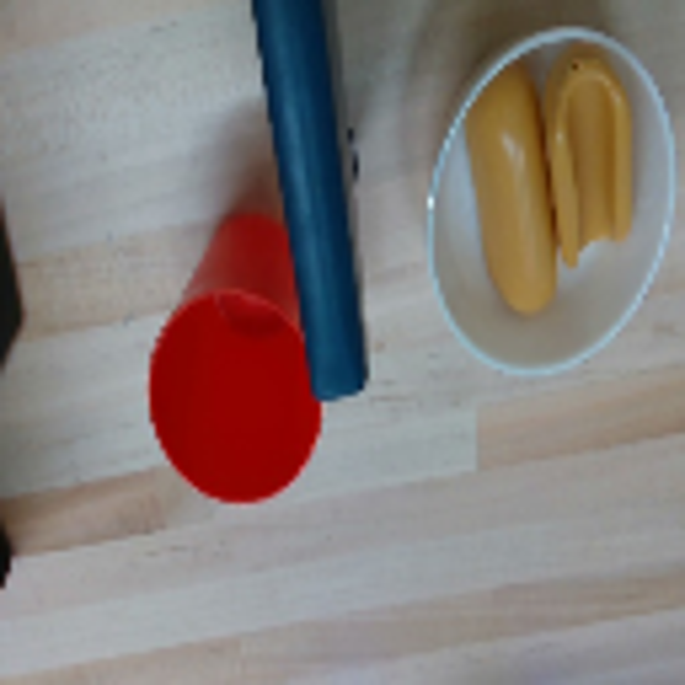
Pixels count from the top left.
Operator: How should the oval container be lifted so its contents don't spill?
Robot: Keep it level and upright
Operator: Compute the depth of the point at x=634, y=404 in camera coordinates. Report lengths in centimeters. Use a full sentence.
Robot: The scene depth at the point at x=634, y=404 is 36.5 centimetres.
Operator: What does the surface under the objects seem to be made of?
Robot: Light-coloured wood
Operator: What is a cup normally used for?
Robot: It is normally used for holding drinks.
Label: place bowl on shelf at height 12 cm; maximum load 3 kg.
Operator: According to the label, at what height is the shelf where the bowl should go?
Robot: 12 cm
